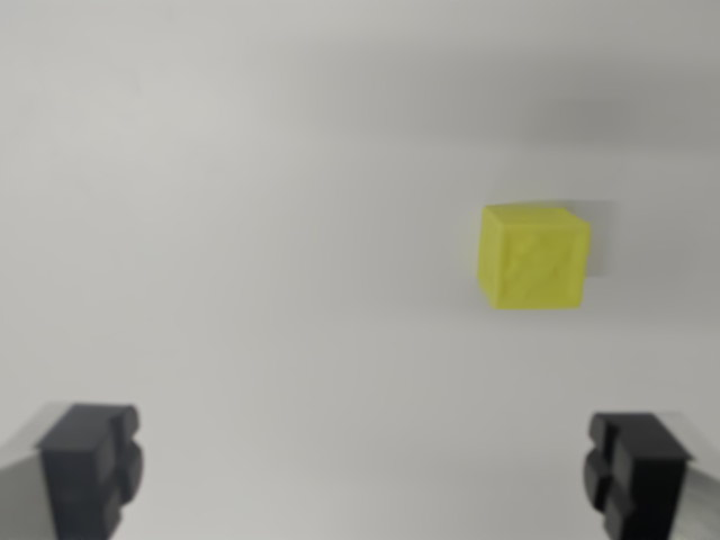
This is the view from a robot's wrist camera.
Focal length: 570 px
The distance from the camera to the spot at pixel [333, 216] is 39 cm.
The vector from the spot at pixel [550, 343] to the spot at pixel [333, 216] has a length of 19 cm.
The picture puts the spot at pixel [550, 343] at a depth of 43 cm.
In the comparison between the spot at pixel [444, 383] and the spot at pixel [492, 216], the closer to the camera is the spot at pixel [492, 216].
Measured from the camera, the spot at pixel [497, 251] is 35 cm away.
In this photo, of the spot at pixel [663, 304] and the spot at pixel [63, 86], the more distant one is the spot at pixel [663, 304].
